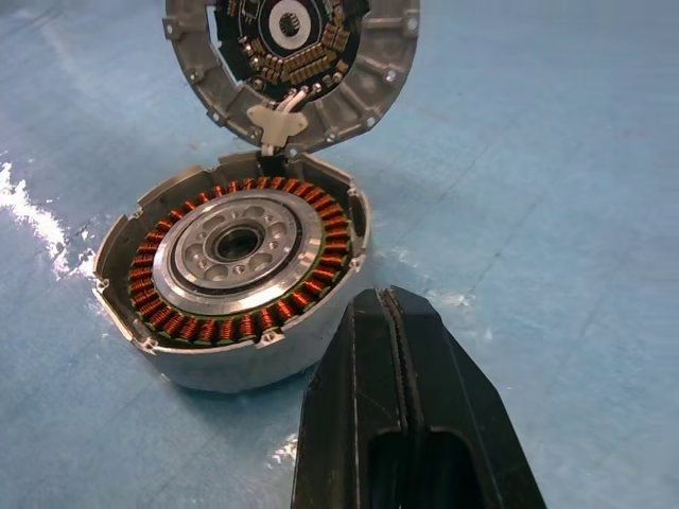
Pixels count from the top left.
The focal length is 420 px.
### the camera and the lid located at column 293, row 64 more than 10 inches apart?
No.

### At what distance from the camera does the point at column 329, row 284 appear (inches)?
5.5 inches.

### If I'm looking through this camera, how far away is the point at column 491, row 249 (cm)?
The depth is 17.3 centimetres.

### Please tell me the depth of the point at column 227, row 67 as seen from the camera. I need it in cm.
Looks like 17.0 centimetres.

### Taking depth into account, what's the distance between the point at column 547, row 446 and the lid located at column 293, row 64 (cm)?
I'd say 15.9 centimetres.

